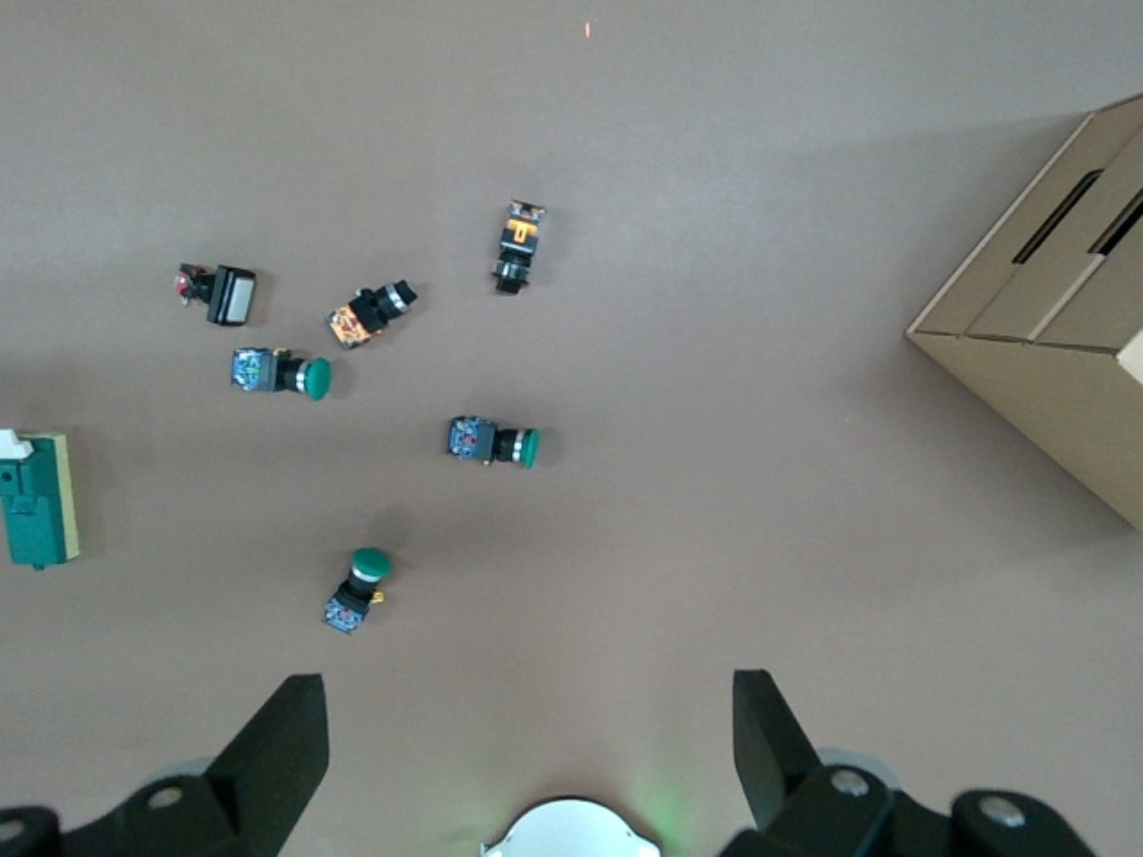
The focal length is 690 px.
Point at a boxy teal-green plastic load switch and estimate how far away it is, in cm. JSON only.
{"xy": [38, 499], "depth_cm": 61.9}
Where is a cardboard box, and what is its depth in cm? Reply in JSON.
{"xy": [1033, 322], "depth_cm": 47.2}
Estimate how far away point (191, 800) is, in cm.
10.2
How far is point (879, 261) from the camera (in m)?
0.620
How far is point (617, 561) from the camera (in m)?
0.673
